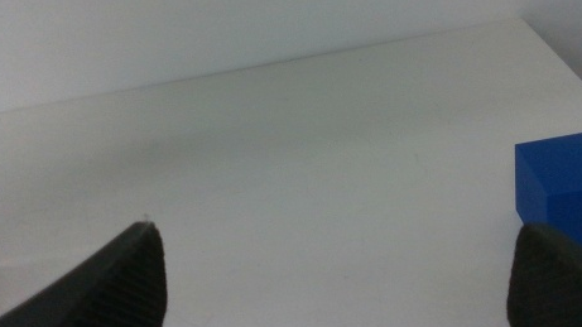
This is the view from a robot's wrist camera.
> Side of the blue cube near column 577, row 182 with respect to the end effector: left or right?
right
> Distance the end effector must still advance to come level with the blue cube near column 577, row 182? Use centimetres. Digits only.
16.3
